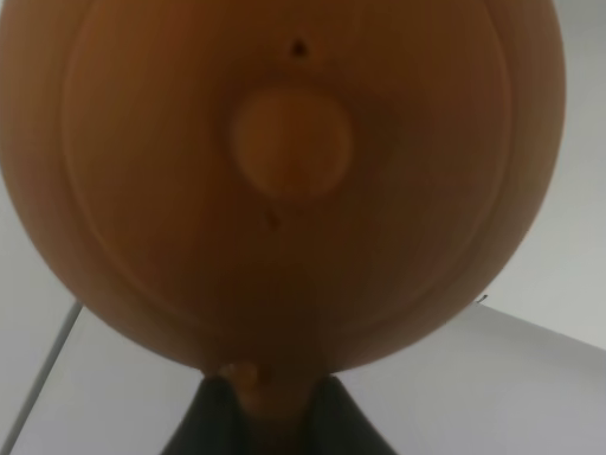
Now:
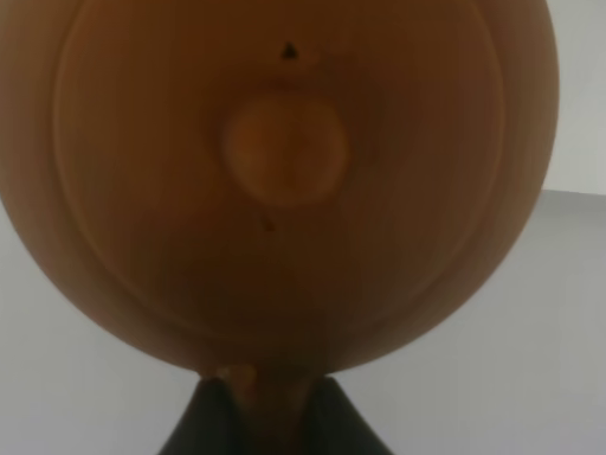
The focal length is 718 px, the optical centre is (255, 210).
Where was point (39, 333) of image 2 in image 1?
out of view
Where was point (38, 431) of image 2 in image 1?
out of view
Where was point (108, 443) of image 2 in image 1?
out of view
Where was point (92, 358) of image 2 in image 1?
out of view
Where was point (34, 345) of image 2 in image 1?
out of view
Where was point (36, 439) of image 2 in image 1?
out of view
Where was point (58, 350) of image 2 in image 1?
out of view
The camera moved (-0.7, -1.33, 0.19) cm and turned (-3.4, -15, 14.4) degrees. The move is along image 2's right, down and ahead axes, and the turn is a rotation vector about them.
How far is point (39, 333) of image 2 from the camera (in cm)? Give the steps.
Same point in image 1: out of view, so can't triangulate
Depth by eye ≈ 33.7 cm
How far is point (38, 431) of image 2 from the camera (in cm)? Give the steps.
Same point in image 1: out of view, so can't triangulate
Depth by eye ≈ 35.0 cm
